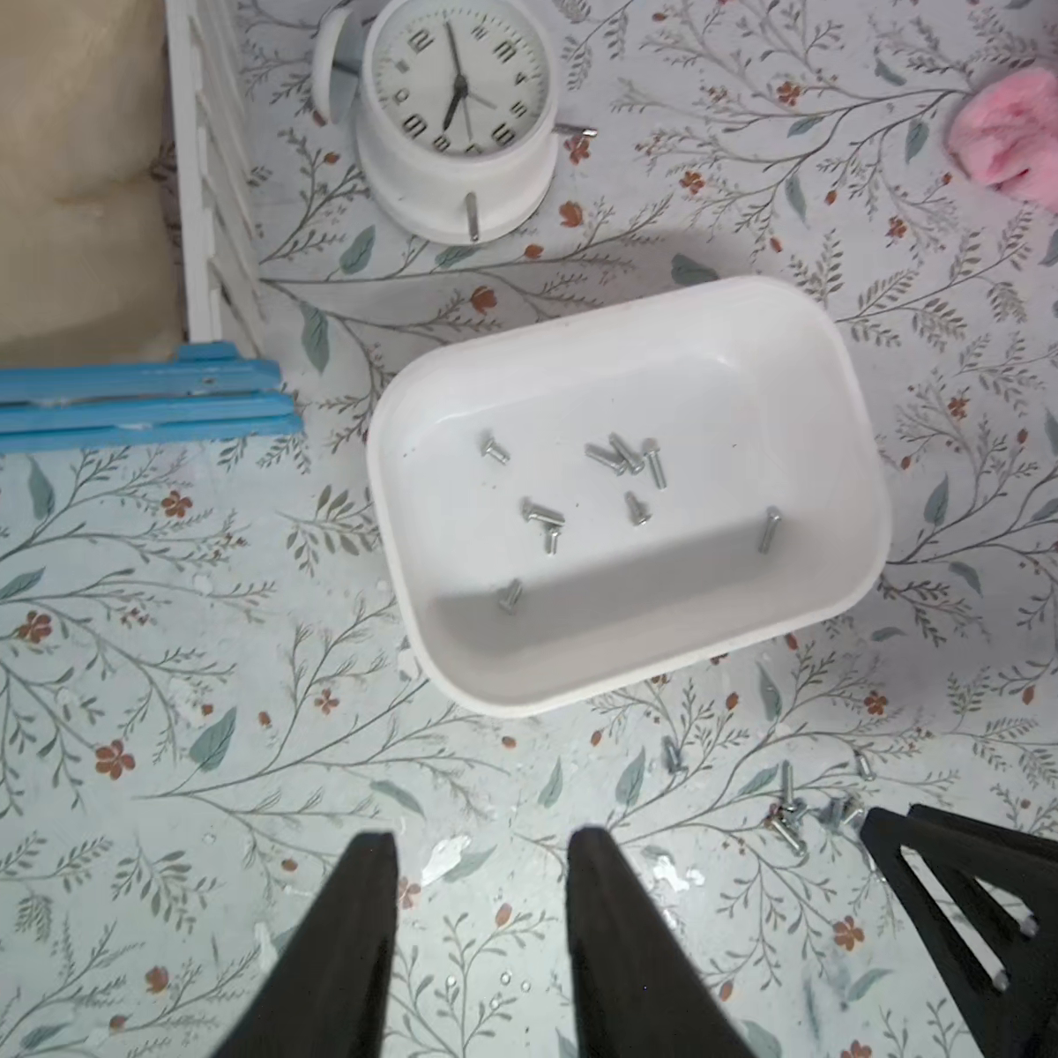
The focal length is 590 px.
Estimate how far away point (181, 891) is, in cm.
30.2
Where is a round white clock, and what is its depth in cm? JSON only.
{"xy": [454, 68], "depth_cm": 30.2}
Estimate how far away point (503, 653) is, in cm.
32.7
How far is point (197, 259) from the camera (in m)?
0.233
